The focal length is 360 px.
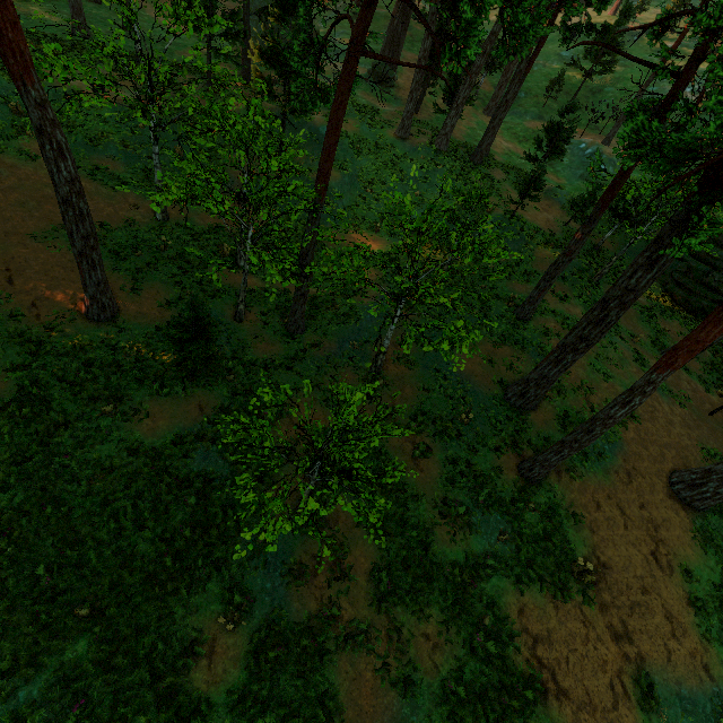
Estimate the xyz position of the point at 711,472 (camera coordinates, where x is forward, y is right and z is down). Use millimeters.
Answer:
(13227, 12793, 4071)

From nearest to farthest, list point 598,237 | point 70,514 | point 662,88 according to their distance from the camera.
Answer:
point 70,514
point 598,237
point 662,88

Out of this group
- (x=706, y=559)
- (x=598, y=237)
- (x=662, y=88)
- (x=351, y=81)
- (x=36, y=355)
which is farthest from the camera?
(x=662, y=88)

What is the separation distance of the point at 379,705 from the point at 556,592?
6.04m

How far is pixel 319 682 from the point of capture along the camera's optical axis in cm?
839

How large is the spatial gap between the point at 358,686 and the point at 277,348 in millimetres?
11385

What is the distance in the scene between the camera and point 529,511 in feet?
40.4

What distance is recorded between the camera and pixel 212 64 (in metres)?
12.4

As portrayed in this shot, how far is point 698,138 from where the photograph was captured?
7758 mm

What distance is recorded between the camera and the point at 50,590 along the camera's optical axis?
8219mm

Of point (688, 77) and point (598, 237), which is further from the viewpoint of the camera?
point (598, 237)

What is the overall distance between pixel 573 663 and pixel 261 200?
1632cm

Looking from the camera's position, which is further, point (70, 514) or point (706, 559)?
point (706, 559)

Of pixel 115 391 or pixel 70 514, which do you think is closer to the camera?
pixel 70 514

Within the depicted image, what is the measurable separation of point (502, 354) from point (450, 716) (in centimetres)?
1297

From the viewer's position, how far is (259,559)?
9.77m

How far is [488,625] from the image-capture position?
9.95 m

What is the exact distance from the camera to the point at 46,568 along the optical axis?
852cm

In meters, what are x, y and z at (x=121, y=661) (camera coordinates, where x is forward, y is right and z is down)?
(7.78, -5.16, 6.45)

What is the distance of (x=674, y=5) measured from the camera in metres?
47.0

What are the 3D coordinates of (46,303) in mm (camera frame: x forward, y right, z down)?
(13086, -11389, -2106)

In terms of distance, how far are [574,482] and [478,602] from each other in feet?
19.8

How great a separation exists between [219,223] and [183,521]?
15.9 meters
